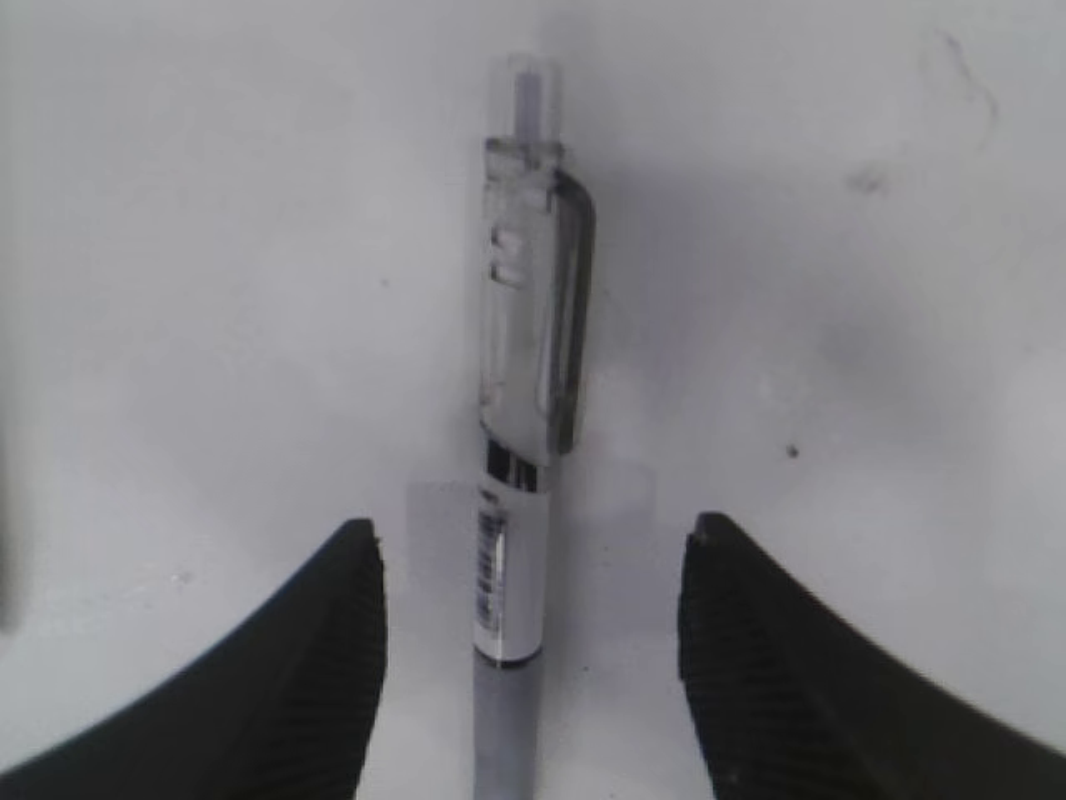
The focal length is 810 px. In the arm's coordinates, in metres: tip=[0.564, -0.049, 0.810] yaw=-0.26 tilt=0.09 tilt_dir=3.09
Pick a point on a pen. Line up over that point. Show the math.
Pen: pixel (538, 209)
Going straight down, the gripper lands at: (532, 513)
Offset right in the picture ≈ 0.000 m
Offset up in the picture ≈ 0.047 m
Picture right, in the arm's axes = (cos(yaw), sin(yaw)) = (cos(-0.26), sin(-0.26)) = (0.966, -0.257)
Picture up, in the arm's axes = (-sin(yaw), cos(yaw)) = (0.257, 0.966)
Move = offset right * picture right + offset up * picture up = 0.000 * (0.966, -0.257) + 0.047 * (0.257, 0.966) = (0.012, 0.045) m
New position = tip + move = (0.564, -0.049) + (0.012, 0.045) = (0.576, -0.004) m
Length of the move = sqrt(0.012^2 + 0.045^2) = 0.047 m
Lined up before moving (within 0.02 m)? 0.047 >= 0.02, so no
